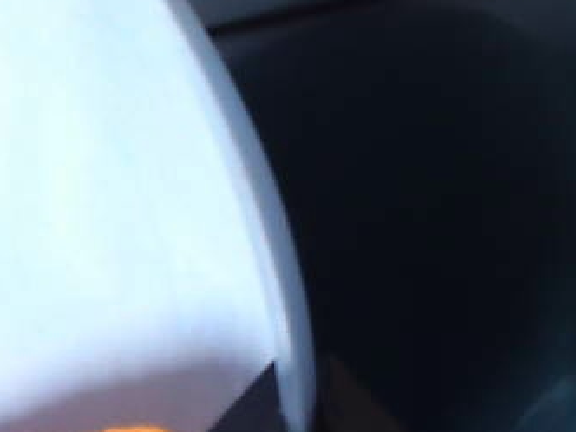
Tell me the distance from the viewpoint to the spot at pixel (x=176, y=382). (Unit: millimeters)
~146 millimeters
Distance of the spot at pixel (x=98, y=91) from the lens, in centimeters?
~15.8 centimeters
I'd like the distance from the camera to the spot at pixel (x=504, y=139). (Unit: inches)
~6.1 inches
